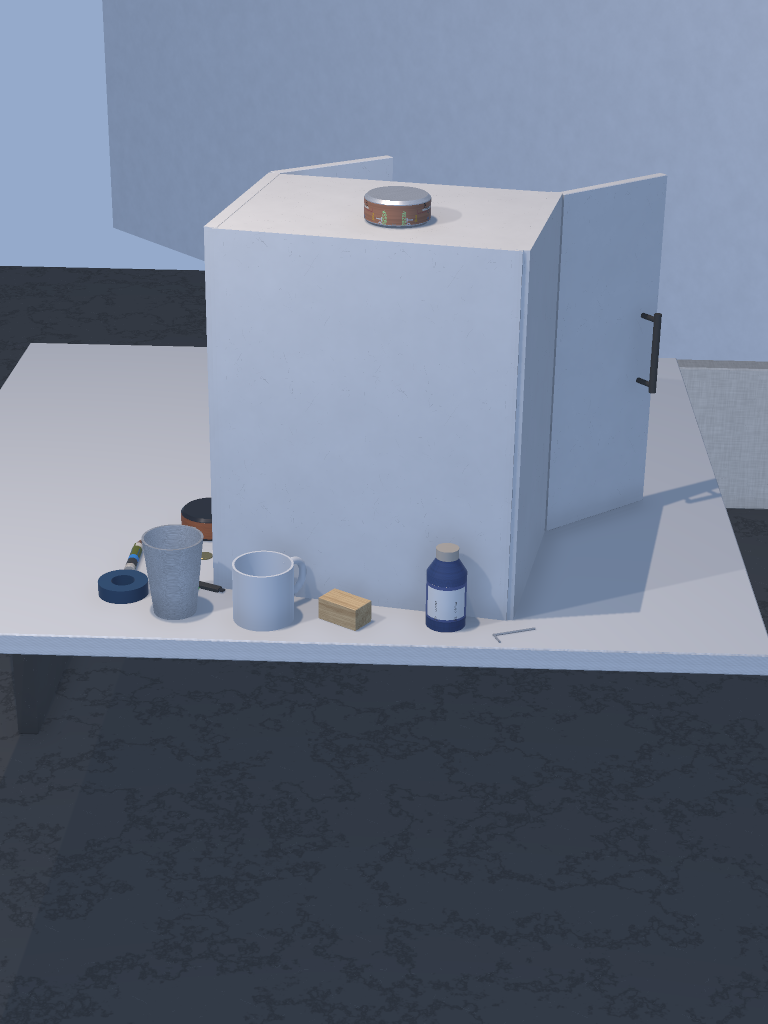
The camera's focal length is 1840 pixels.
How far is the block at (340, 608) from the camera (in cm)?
240.9
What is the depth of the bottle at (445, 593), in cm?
244.0
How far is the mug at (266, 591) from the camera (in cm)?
241.5
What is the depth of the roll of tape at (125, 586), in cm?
244.1
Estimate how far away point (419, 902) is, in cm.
336.2
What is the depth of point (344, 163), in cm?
262.4
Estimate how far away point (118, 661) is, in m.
4.18
